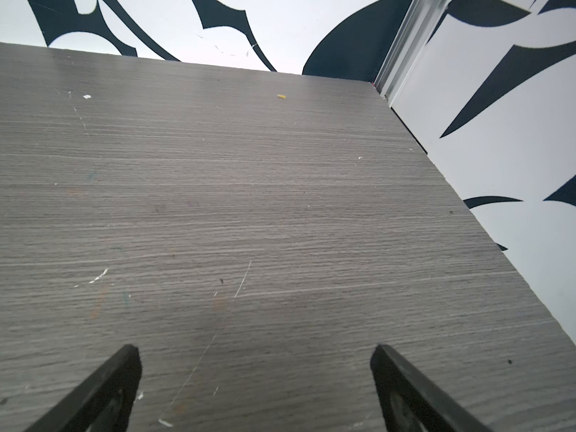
depth gap the point at (235, 156) vs the point at (238, 379) (mm): 112
the point at (37, 286) observed depth (mm): 128
viewer distance to the point at (325, 17) (mm): 381
the point at (364, 118) observed depth (mm): 351
the point at (525, 413) depth estimate (mm): 164
camera-to-point at (245, 277) distance (mm): 168
